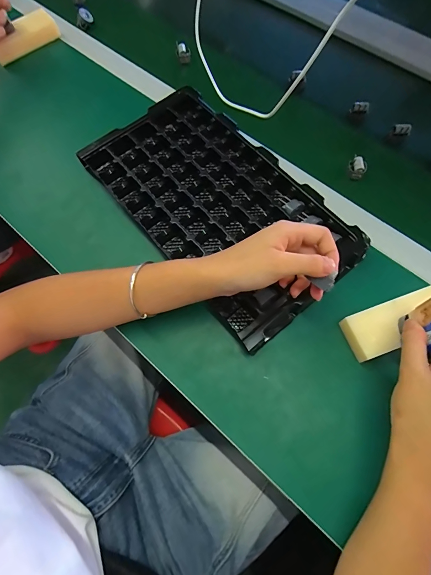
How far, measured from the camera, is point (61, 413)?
44.1cm

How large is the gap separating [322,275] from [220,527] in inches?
14.39

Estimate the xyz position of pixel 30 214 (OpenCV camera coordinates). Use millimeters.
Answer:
(-257, -101, 432)

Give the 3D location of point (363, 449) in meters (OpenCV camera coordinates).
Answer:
(0.148, 0.162, 0.310)

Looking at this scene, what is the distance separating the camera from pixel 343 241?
1.245ft

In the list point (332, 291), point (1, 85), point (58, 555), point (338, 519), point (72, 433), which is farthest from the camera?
point (1, 85)

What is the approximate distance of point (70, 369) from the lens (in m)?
0.489

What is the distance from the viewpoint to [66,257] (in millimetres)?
407

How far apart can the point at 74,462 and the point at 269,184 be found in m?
0.440

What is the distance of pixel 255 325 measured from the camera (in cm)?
34.3

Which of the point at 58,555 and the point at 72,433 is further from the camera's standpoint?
the point at 72,433

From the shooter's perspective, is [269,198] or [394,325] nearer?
[394,325]

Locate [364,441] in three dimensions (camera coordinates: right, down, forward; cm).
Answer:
(15.0, 15.5, 31.4)

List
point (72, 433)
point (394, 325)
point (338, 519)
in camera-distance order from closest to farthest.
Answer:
1. point (338, 519)
2. point (394, 325)
3. point (72, 433)

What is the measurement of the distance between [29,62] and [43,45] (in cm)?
4.3

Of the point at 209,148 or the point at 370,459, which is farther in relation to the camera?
the point at 209,148

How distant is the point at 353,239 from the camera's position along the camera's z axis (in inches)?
14.91

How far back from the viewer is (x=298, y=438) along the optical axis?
32.3 cm

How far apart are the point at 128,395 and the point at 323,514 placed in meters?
0.299

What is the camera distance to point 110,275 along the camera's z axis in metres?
0.326

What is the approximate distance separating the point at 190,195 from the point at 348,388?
303mm

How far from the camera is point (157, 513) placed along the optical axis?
0.402m

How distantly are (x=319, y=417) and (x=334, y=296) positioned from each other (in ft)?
0.460
